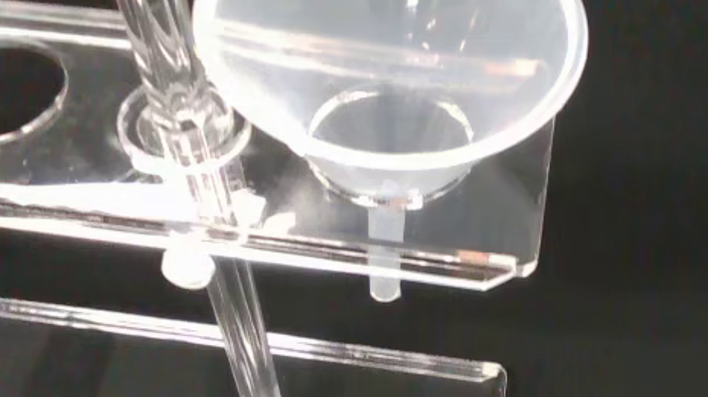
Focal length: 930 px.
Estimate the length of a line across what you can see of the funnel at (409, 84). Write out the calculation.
Real size ≈ 7.9 cm
Edges: (215, 84), (576, 84)
Size in the image = 576 - 215 = 361 px
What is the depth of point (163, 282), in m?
0.451
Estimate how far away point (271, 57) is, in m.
0.240
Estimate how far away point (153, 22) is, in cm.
23.1
